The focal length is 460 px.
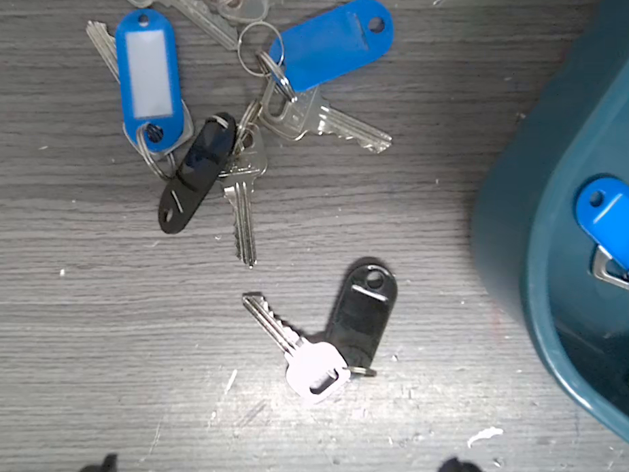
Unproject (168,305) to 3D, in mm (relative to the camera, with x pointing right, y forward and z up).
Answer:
(-60, 182, -27)

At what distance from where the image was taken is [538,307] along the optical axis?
0.415 feet

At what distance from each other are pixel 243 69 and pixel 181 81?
2.4 cm

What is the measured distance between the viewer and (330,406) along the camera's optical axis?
0.197m

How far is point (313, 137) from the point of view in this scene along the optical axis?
0.180 metres

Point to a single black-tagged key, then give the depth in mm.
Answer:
(339, 328), 190 mm

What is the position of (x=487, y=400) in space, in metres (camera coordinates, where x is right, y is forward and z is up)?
(0.073, 0.205, -0.066)

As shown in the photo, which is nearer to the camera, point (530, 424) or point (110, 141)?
point (110, 141)

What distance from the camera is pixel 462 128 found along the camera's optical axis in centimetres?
18.7

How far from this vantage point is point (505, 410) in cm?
20.7

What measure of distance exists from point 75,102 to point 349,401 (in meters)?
0.160

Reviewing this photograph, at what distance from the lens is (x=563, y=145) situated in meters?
0.128

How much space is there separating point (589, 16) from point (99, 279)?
21.4cm

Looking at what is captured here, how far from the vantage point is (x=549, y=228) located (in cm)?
12.4

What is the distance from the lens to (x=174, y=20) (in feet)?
0.550

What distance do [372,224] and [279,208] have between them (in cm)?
3.8
